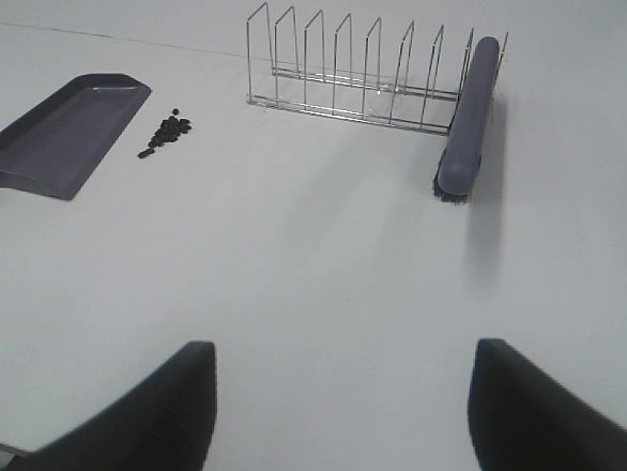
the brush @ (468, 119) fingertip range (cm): 39
